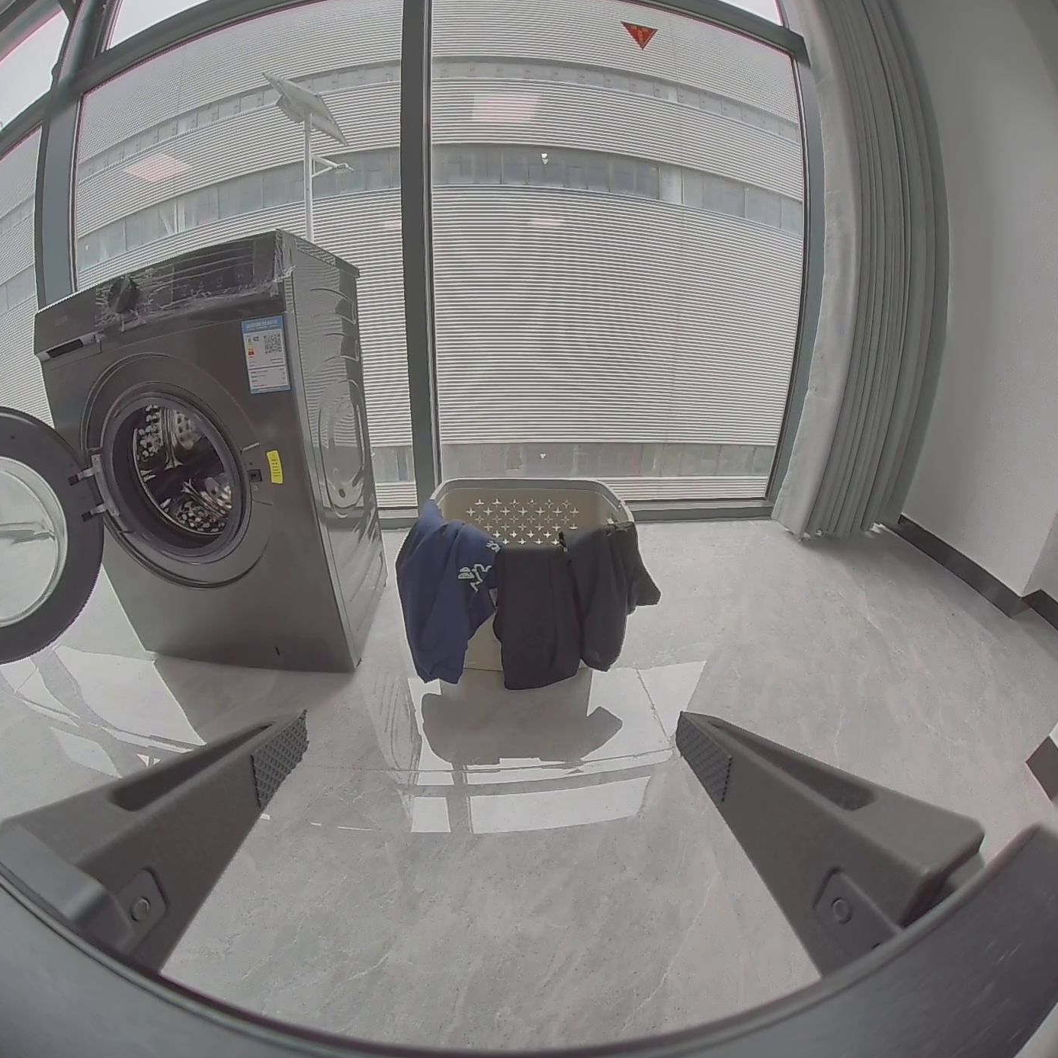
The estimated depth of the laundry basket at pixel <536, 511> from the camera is 911 millimeters.
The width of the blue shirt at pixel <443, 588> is 184 millimeters.
